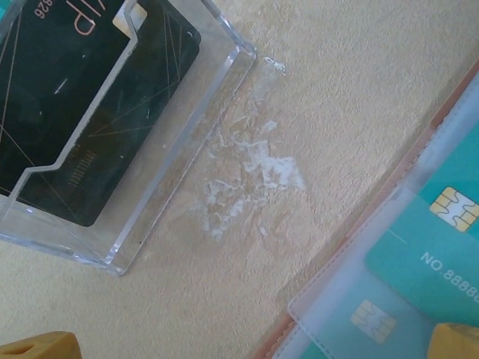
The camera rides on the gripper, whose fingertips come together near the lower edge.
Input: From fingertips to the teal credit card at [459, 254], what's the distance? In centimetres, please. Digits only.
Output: 6.2
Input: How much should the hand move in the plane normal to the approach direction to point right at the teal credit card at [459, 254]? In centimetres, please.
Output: 5.7 right and 2.0 up
